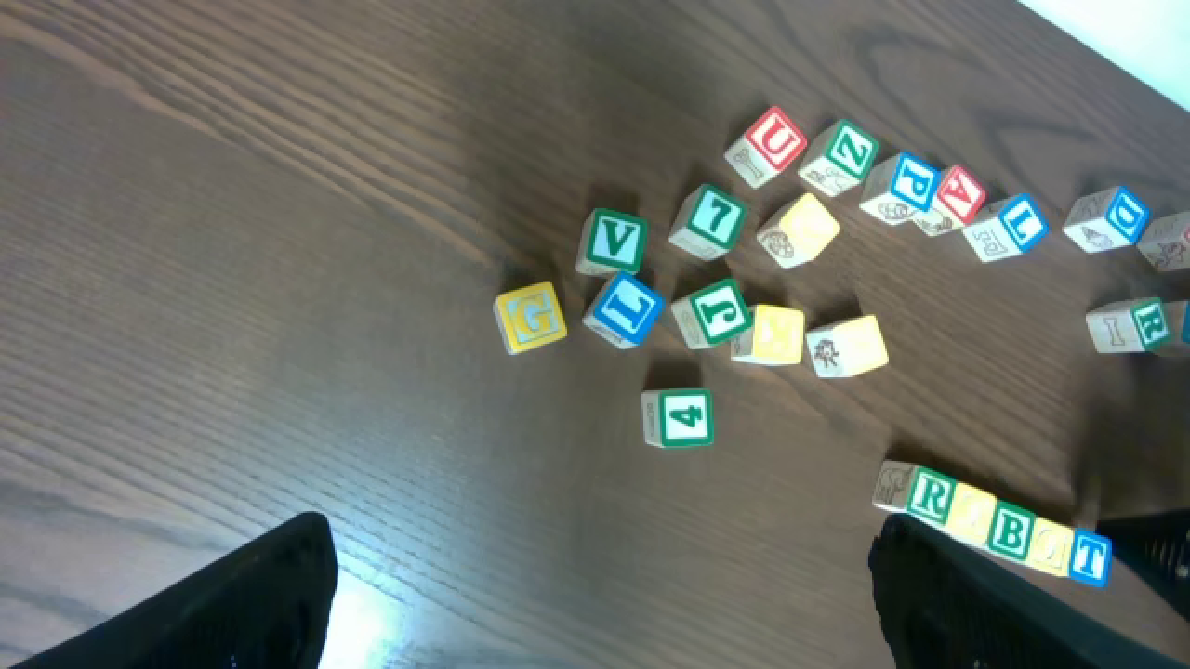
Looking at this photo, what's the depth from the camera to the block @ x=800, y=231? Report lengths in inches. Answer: 13.7 in
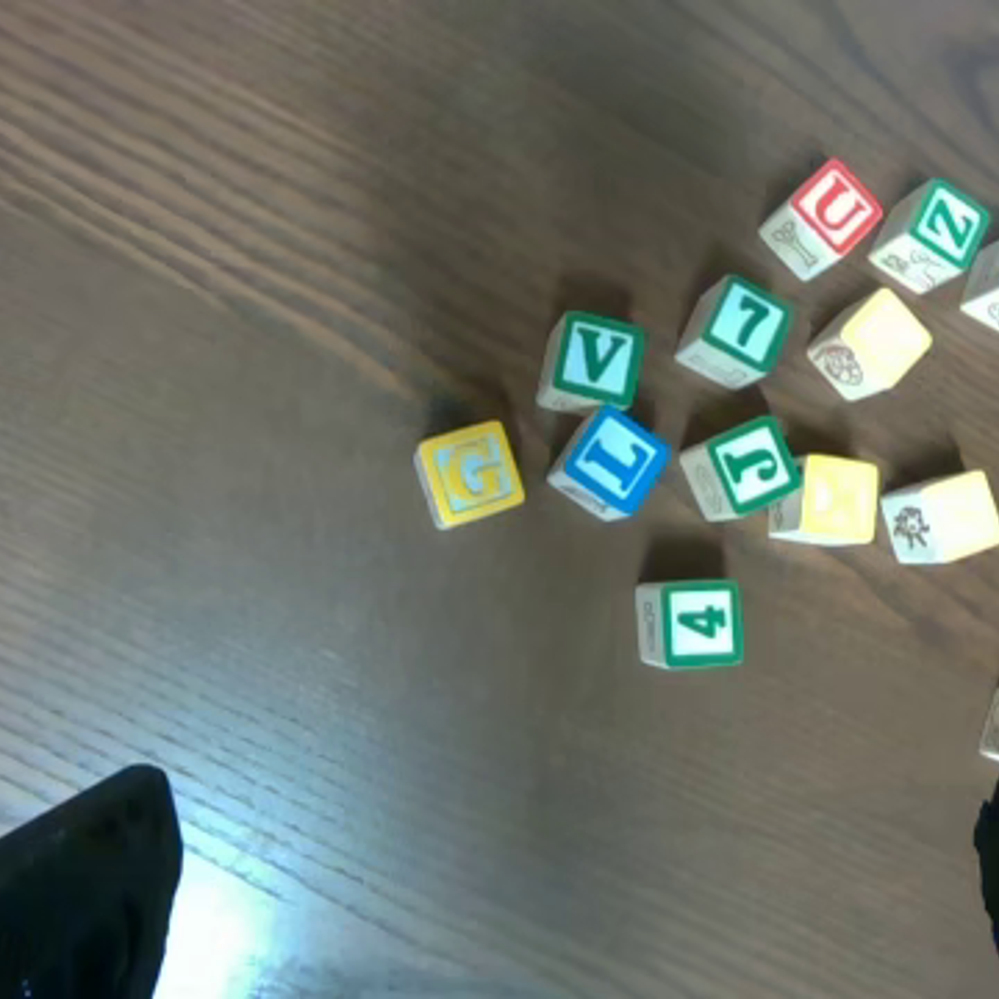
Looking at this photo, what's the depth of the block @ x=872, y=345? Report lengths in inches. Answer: 13.7 in
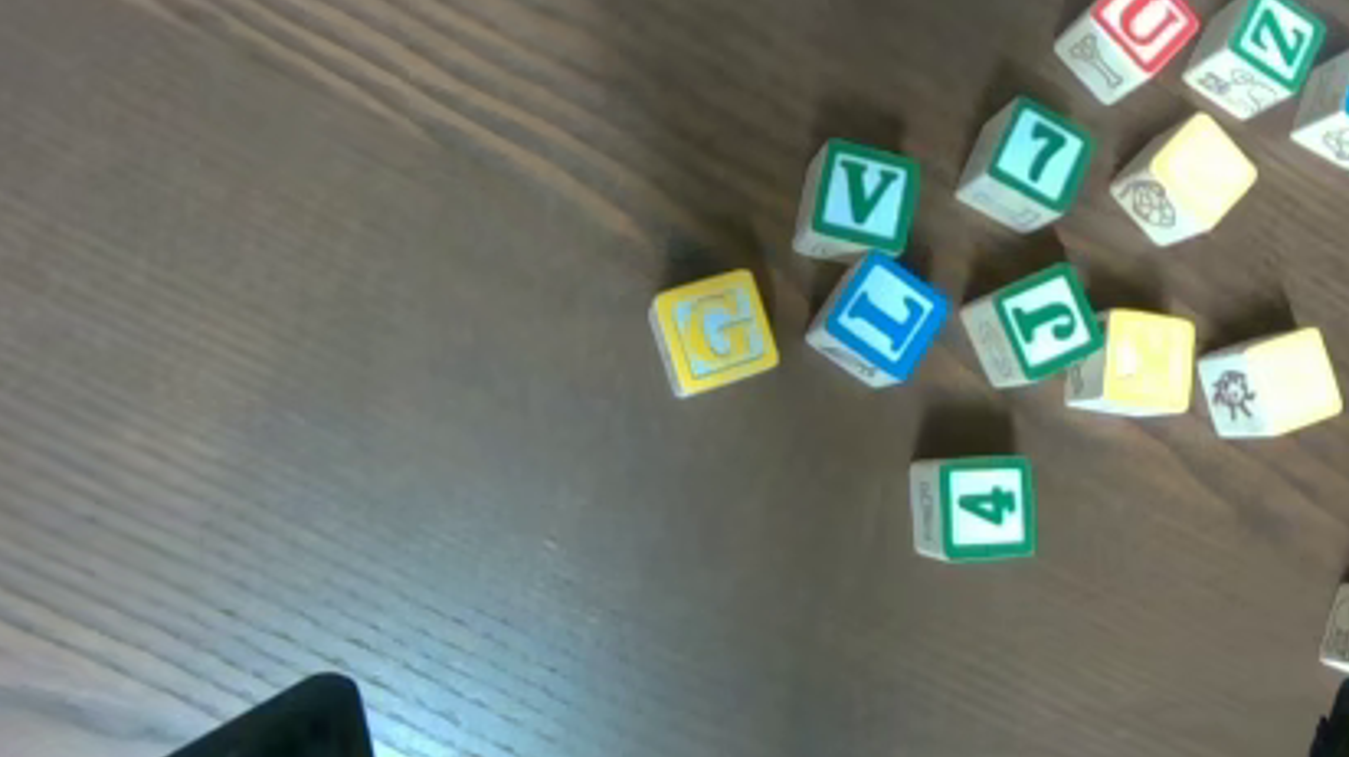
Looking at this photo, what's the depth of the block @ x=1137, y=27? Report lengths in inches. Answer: 13.9 in
